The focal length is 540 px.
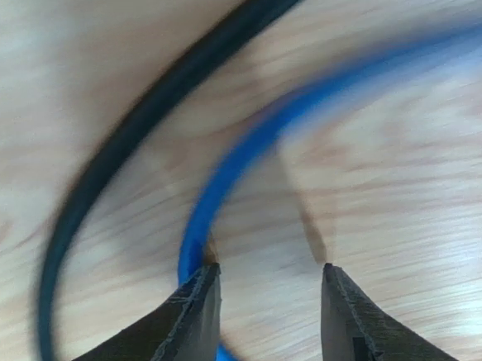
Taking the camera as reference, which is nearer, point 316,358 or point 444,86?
point 444,86

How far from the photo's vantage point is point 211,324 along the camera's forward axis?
0.129 m

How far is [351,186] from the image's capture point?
0.445 ft

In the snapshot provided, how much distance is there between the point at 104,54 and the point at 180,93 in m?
0.017

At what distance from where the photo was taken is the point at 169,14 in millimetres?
107

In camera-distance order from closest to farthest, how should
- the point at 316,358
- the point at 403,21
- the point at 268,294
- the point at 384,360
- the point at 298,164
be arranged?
the point at 384,360
the point at 403,21
the point at 298,164
the point at 268,294
the point at 316,358

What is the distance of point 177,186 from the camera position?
0.435ft

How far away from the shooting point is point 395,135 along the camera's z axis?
127 millimetres

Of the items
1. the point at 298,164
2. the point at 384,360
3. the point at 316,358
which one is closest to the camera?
the point at 384,360

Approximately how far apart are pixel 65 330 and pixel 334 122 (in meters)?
0.102

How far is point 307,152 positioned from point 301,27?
0.031 m

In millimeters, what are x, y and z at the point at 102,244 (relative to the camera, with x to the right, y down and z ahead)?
(-36, 17, 142)

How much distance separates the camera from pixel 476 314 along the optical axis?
0.170m

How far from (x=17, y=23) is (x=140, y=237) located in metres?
0.059

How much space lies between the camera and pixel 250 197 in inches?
5.36

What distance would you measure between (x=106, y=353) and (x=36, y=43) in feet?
0.207

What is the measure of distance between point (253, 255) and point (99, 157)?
5.0 cm

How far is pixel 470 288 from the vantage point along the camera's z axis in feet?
0.532

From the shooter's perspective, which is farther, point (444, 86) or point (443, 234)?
point (443, 234)

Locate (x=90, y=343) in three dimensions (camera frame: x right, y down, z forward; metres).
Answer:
(-0.047, 0.051, 0.166)

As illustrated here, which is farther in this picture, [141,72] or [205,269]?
[205,269]

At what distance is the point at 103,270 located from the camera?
5.82 inches

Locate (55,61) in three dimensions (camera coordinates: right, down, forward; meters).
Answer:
(-0.037, -0.024, 0.112)
